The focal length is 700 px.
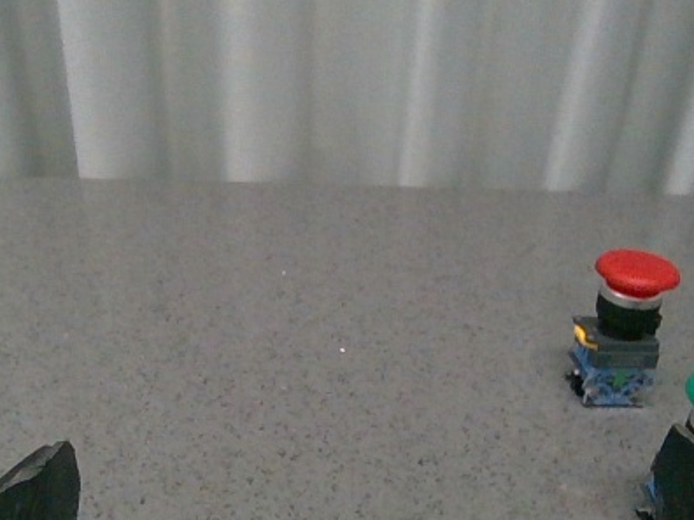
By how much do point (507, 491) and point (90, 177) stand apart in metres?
0.510

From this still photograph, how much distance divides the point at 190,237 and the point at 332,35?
227 millimetres

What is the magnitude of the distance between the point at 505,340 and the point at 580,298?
87 mm

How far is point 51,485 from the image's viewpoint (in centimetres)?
8.4

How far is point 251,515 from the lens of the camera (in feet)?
0.941

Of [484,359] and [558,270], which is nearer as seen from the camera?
[484,359]

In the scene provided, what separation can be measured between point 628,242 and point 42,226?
0.475 meters

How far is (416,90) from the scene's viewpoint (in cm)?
64.4

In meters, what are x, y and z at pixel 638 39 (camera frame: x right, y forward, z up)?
(0.254, 0.647, 0.192)

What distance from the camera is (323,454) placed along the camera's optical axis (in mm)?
326

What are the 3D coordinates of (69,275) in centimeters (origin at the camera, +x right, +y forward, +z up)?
(-19.5, 47.8, -1.1)

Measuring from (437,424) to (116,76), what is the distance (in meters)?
0.457

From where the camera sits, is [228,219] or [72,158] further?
[72,158]

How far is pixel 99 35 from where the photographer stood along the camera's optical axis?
61.7 centimetres

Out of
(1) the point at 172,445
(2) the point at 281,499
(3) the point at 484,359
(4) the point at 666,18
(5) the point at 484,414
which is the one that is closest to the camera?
(2) the point at 281,499

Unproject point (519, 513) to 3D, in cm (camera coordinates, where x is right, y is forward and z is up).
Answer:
(7.4, 29.9, -10.9)

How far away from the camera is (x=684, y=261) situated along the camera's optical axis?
1.807ft

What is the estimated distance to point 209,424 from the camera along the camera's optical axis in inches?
13.42

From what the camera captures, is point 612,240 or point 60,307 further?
point 612,240

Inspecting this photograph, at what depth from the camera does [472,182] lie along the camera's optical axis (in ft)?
2.276

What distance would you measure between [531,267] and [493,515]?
0.266 metres

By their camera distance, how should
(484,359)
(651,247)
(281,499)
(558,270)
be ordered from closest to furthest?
(281,499) → (484,359) → (558,270) → (651,247)

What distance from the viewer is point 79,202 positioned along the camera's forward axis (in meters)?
0.612
